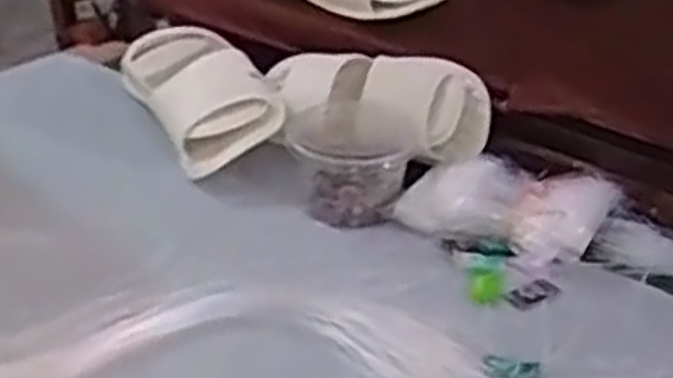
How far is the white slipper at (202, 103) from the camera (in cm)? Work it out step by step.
Edges: (155, 30), (243, 156)
True span parallel to the image plane ≈ 15.8 cm
Span in pixels = sqrt((243 - 155)^2 + (156 - 30)^2) = 154 px
Focal length ≈ 990 px
Distance from the camera = focal length * true span / span in pixels = 990 * 15.8 / 154 = 101.6 cm
